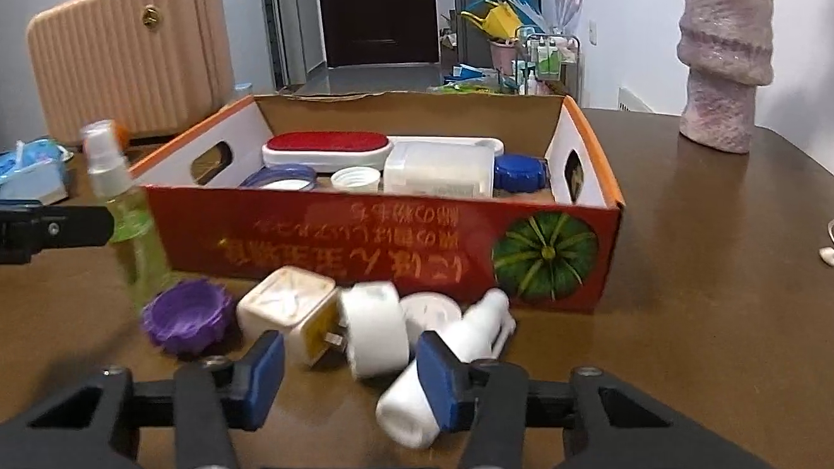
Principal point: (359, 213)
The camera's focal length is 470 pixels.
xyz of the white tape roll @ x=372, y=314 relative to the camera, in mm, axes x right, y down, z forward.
[9, 37, 203]
